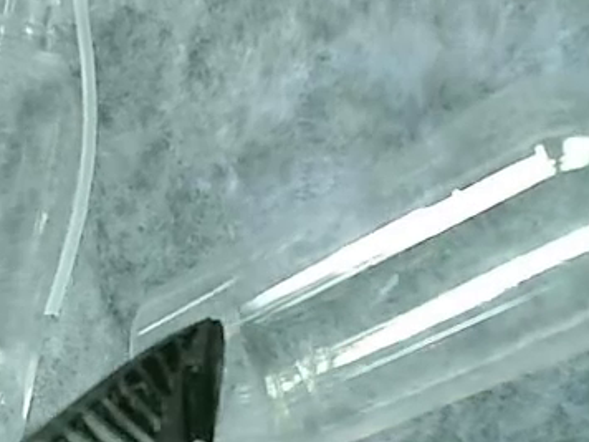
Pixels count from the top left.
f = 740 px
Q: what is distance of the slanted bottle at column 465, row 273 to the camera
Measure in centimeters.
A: 14.5 cm
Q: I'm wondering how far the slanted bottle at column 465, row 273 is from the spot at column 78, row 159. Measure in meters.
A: 0.095 m
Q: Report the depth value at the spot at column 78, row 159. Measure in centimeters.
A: 17.9 cm
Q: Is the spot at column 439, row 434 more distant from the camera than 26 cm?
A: no
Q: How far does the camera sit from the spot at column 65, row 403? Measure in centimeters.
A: 18.7 cm
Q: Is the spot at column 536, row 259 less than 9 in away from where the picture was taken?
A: yes
